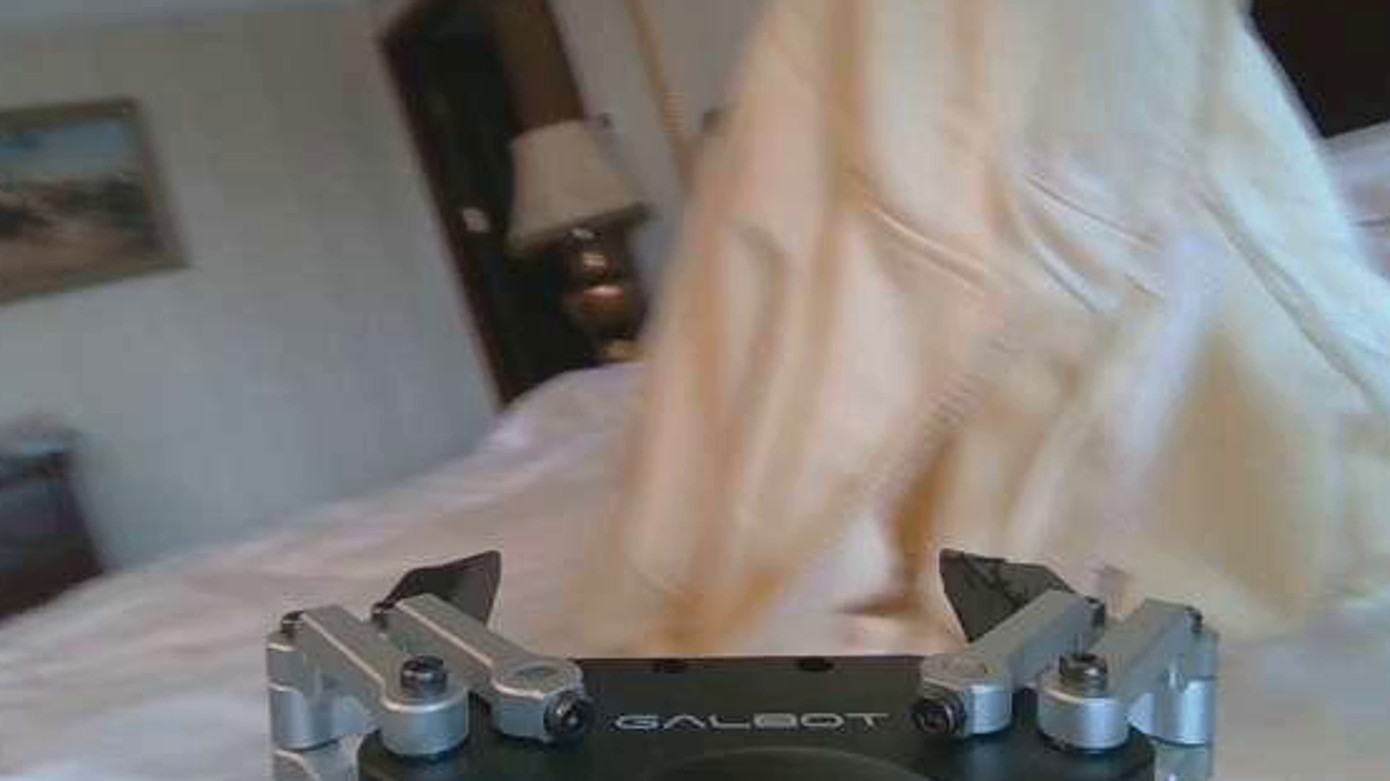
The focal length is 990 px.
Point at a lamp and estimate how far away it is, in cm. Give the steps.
Location: (577, 206)
Endpoints: (576, 121), (576, 321)
Apparent size = 321 - 121 = 200 px
Actual size ≈ 58.1 cm
Distance = focal length * actual size / apparent size = 990 * 58.1 / 200 = 287.6 cm
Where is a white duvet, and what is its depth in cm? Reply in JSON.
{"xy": [66, 777], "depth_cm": 55.7}
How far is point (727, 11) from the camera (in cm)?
257.0
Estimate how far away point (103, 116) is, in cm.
337.5
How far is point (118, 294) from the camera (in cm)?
332.6
